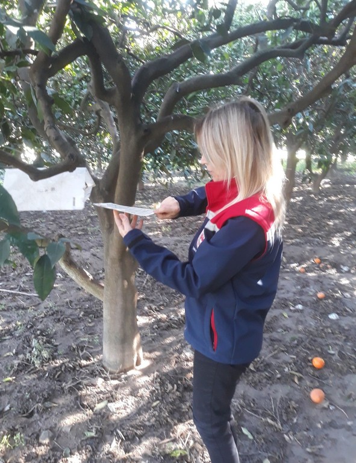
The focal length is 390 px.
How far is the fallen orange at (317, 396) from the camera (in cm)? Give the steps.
Opposite edges: (317, 388), (317, 404)
Physical span ~ 10.0 cm
Span in the image = 404 - 388 = 16 px
Distance from the camera = focal length * physical span / span in the image = 390 * 10.0 / 16 = 243.8 cm
